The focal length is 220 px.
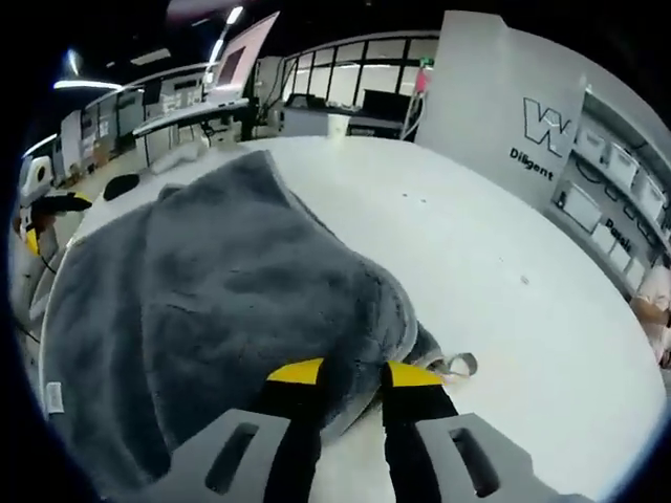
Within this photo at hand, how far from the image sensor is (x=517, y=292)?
256 mm

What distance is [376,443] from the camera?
10.0 cm

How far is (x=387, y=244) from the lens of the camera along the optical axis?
262 mm

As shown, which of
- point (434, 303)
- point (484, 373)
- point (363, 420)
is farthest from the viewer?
point (434, 303)

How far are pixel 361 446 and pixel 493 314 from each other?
8.07 inches

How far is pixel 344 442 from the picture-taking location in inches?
3.86

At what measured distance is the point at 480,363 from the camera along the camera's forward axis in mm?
159

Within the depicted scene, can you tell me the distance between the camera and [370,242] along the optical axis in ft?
0.843

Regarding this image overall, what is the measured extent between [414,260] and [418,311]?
7.6cm

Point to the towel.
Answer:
[210, 293]

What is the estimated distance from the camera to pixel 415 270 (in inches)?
9.33

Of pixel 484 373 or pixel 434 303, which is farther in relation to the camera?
pixel 434 303

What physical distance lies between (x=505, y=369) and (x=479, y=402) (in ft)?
0.188

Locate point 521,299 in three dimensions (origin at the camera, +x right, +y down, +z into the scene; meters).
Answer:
(0.266, 0.062, 0.247)

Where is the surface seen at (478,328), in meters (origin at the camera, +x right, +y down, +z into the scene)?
(0.141, 0.074, 0.191)

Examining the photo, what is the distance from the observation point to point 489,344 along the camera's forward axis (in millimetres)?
178

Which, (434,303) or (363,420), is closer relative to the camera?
(363,420)

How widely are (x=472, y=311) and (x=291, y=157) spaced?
0.431m
